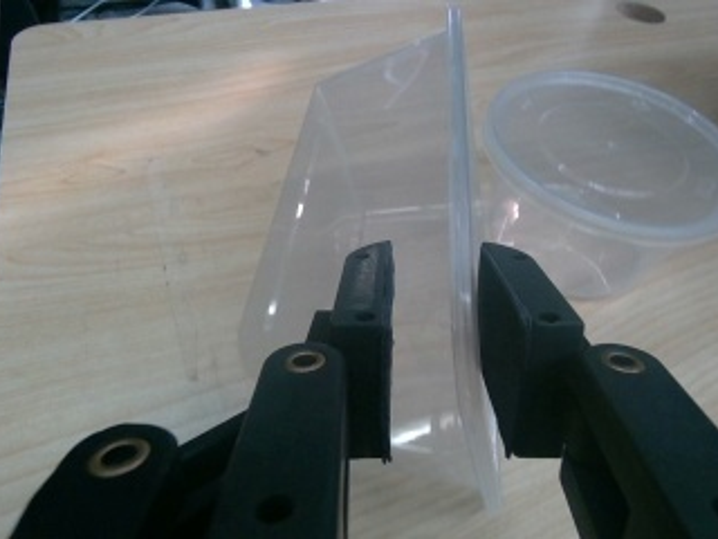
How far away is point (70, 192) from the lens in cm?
27.6

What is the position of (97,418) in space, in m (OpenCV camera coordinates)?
(-0.102, 0.059, 0.197)

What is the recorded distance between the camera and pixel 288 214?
27.0cm

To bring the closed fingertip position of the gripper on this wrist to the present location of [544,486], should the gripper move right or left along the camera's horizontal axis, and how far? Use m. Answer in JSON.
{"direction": "right", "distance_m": 0.054}

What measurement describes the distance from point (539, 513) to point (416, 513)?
0.151 ft

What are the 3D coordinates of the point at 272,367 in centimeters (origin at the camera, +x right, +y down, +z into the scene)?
(-1.2, 1.4, 7.1)

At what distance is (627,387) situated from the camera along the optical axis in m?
0.063

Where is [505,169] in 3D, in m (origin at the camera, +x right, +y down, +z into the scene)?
(0.061, -0.041, 0.198)

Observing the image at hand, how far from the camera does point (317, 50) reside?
388mm

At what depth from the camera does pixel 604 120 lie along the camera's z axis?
244mm

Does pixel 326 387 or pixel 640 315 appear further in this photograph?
pixel 640 315

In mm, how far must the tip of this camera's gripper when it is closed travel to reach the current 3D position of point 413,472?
105

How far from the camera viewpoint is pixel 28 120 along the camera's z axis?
31.5 centimetres

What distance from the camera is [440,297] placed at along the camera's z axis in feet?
0.772

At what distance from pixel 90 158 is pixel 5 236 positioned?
0.067m

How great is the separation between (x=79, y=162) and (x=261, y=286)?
5.67 inches

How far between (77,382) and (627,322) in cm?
24.9

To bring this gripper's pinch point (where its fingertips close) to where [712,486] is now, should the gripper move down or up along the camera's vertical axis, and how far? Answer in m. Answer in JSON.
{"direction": "down", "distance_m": 0.020}

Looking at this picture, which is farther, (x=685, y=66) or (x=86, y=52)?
(x=685, y=66)

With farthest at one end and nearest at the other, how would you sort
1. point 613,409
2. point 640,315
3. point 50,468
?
point 640,315
point 50,468
point 613,409

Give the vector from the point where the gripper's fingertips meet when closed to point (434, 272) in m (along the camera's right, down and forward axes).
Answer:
(0.021, 0.000, 0.134)

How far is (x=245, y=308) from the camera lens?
231mm

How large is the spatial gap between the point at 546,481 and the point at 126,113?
0.320 m

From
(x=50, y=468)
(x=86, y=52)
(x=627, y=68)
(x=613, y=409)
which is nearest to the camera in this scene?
(x=613, y=409)

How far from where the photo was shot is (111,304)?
23.1 cm

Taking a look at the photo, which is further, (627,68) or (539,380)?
(627,68)

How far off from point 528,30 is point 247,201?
1.044 feet
